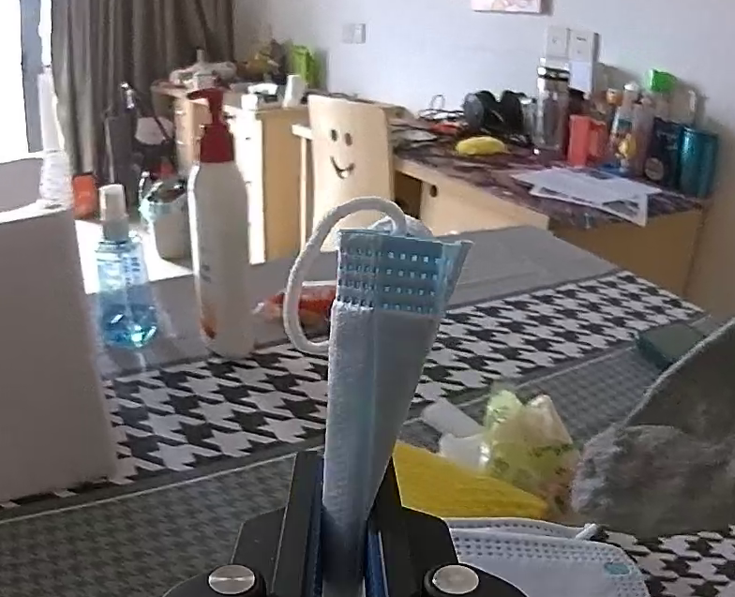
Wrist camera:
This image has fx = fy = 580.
| the spot at (170, 261) distance from the spot at (406, 71) (feet) | 4.4 |
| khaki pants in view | false |
| depth of the blue spray bottle at (125, 276) (feet) | 1.4 |
